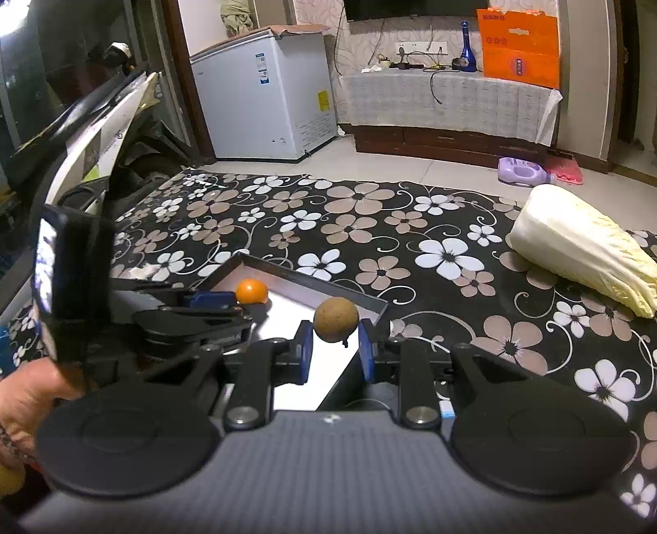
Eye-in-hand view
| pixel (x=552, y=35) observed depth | 83.6 cm |
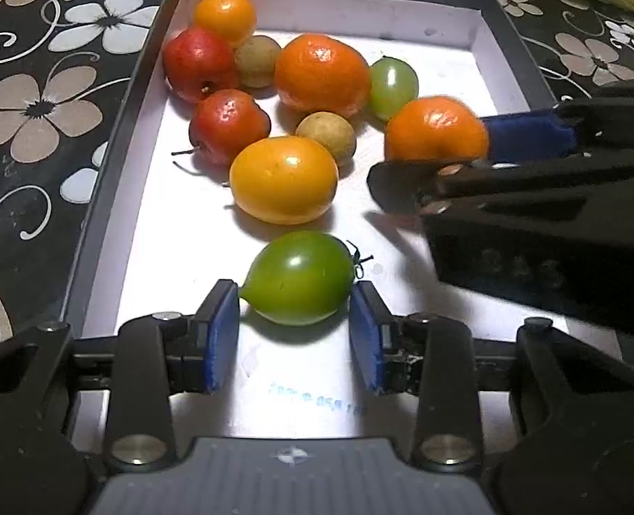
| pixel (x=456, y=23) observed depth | 27.1 cm |
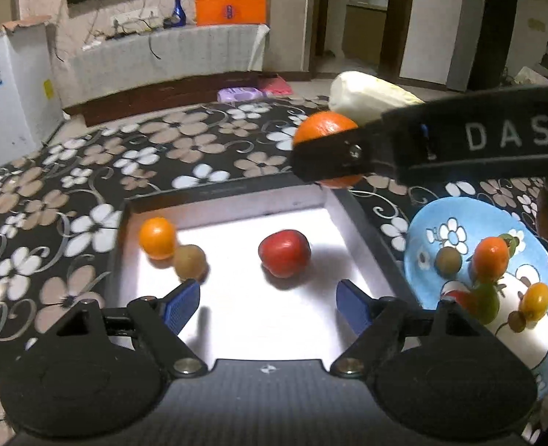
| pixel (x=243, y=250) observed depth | 21.3 cm |
